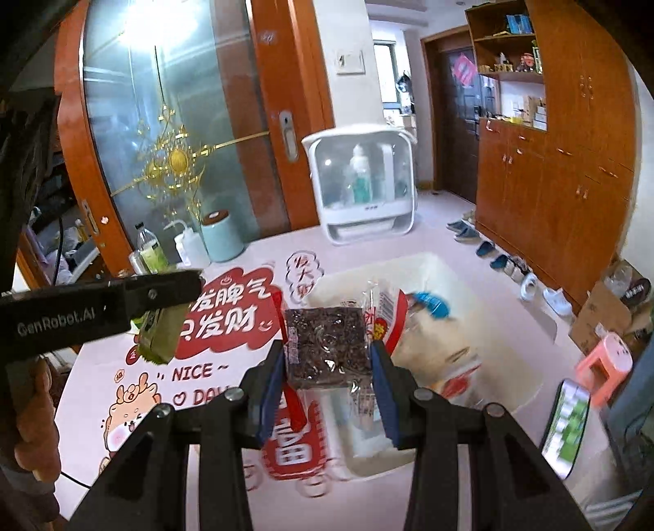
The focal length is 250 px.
Does the surface at x=448, y=358 or the surface at x=249, y=84 sit farther from the camera? Return JSON.
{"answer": "surface at x=249, y=84"}
Can you see a green packet? Return JSON.
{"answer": true}
How long would a straight line from the surface at x=526, y=309 to the white bin located at x=429, y=266 be? Answer in centimeters. Return JSON.
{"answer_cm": 23.2}
How far from the camera would you say the surface at x=233, y=444 is? Answer in centimeters. Return JSON.
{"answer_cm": 6.0}
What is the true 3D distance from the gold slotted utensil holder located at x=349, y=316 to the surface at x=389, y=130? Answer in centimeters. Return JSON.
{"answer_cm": null}
